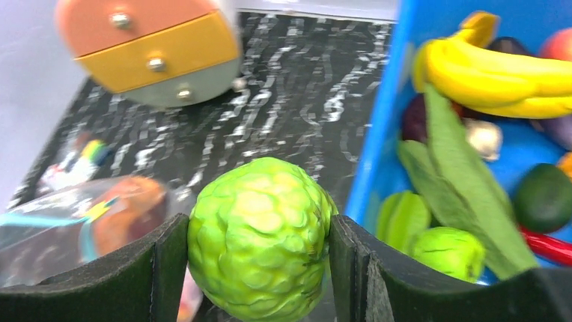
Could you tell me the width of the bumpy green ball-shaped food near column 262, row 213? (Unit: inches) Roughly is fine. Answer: 2
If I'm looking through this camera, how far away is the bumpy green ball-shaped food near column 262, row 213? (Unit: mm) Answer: 122
